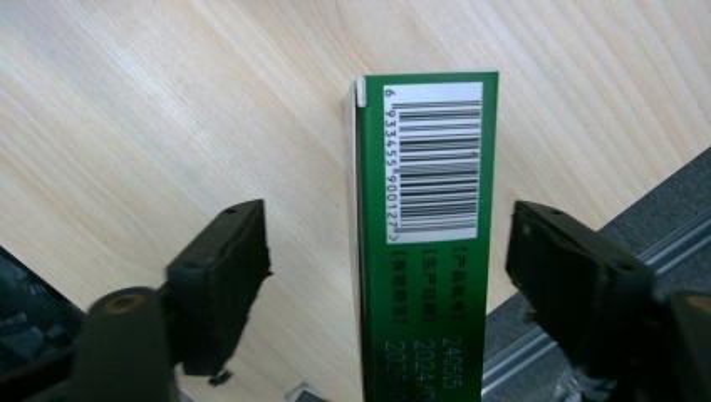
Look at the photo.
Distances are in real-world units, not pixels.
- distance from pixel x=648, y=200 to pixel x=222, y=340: 1.131 m
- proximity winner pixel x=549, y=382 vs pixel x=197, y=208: pixel x=197, y=208
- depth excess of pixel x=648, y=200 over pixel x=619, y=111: 0.697 m
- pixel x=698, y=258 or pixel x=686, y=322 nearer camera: pixel x=686, y=322
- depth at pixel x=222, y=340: 0.070 m
